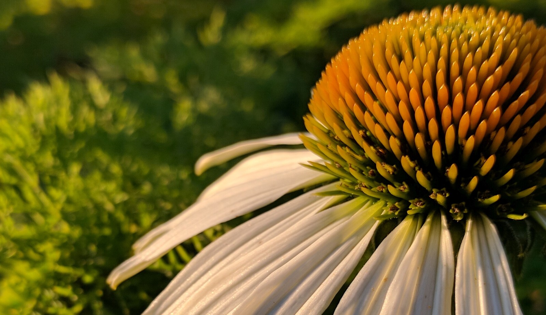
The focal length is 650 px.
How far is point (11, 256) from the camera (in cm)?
9.7
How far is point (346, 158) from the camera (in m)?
0.084
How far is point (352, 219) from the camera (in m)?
0.081
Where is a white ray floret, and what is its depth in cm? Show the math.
Pixel: (224, 205)
Opposite edges: (108, 280), (312, 154)
Apparent size = sqrt((312 - 108)^2 + (280 - 154)^2) = 240 px
Physical size: about 3.4 cm
Depth = focal length * physical size / apparent size = 650 * 3.4 / 240 = 9.2 cm
